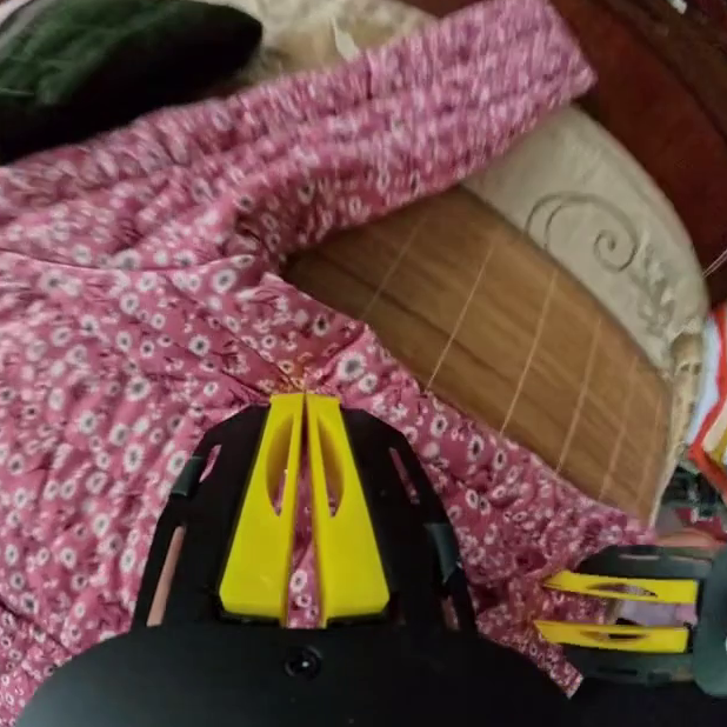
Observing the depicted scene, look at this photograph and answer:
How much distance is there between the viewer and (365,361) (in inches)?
6.67

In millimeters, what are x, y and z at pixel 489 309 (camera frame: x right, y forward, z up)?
(100, 255, 43)

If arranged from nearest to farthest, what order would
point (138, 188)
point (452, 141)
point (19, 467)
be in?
point (19, 467) → point (138, 188) → point (452, 141)

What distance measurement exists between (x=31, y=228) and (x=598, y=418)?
17.67 inches

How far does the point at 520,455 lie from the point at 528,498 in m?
0.03

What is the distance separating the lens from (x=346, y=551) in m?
0.07

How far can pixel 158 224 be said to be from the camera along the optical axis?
0.15m

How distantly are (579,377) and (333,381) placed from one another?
232 millimetres

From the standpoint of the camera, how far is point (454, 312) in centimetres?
24.3

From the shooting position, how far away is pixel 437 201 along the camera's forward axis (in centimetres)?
27.5

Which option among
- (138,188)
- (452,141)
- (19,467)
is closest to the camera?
(19,467)

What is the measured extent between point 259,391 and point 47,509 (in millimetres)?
131

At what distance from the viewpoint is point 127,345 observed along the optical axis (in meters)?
0.14

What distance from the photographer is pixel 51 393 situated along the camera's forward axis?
0.12 m

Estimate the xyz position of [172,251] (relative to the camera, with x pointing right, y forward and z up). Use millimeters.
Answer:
(-97, 151, 62)

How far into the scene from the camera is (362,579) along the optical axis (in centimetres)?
6.2

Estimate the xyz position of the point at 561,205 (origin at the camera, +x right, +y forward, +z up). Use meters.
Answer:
(0.211, 0.301, 0.166)

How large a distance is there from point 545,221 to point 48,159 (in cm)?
41.4

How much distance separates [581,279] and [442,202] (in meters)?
0.16

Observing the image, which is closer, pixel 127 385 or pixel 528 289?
pixel 127 385

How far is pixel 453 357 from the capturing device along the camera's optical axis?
231 mm

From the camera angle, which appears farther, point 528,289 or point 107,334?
point 528,289

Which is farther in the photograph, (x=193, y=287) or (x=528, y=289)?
(x=528, y=289)
